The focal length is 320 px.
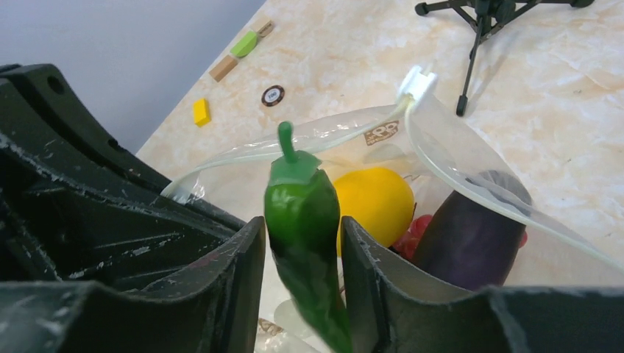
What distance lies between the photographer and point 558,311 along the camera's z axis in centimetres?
3.2

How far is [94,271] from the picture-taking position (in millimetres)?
138

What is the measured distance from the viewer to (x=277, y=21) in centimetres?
58.8

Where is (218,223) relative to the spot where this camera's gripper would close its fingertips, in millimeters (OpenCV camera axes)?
(-41, 2, 6)

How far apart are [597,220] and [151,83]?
68.5 centimetres

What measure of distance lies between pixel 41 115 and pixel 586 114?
424 millimetres

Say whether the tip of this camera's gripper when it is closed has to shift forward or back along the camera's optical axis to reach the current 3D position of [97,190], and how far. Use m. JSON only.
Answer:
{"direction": "back", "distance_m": 0.027}

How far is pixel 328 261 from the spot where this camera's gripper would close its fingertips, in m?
0.02

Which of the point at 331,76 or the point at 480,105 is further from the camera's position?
the point at 331,76

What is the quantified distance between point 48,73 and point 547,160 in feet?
1.26

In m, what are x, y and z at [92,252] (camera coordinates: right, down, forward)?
(-0.095, 0.032, 0.137)

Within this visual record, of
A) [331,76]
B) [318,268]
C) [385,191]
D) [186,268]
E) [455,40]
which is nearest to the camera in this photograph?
[186,268]

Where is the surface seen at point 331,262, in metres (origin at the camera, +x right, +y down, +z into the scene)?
(0.009, 0.038, 0.147)

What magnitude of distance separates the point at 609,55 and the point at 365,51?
0.905ft

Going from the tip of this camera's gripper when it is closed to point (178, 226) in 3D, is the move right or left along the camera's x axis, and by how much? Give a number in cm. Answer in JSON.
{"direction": "left", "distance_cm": 5.5}

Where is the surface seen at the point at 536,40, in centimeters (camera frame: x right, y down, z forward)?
(26.2, -16.1, 36.7)

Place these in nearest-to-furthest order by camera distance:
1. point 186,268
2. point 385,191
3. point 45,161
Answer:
point 186,268 → point 45,161 → point 385,191

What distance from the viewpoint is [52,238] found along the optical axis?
0.404 ft

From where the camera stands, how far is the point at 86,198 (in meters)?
0.12

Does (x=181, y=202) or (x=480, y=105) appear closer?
(x=181, y=202)

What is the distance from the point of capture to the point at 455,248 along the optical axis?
182mm

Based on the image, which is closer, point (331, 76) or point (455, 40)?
point (455, 40)

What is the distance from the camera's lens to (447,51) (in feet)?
1.35

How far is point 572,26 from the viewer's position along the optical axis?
35.8 cm

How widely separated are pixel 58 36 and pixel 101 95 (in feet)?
0.34

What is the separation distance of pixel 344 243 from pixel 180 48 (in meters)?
0.62

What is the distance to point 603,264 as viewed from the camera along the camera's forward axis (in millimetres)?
259
